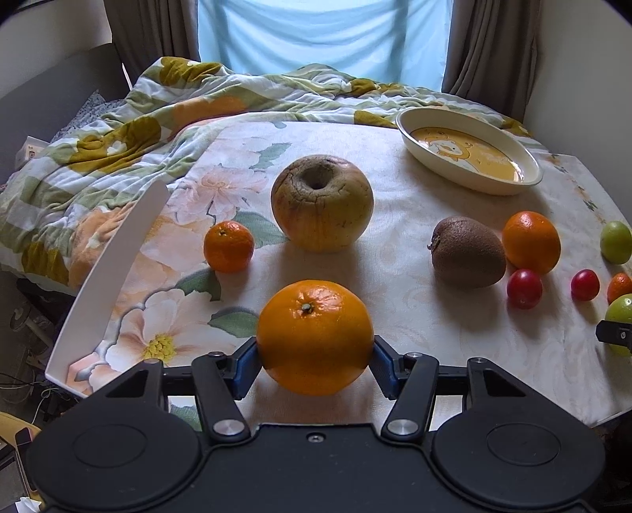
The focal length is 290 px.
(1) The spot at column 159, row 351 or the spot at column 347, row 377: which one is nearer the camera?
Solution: spot at column 347, row 377
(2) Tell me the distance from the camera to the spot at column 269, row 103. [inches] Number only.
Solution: 31.3
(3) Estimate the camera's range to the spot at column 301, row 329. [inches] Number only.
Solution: 4.7
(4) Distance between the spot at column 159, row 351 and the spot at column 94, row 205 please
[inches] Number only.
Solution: 25.0
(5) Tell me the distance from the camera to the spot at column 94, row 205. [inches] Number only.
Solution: 22.0
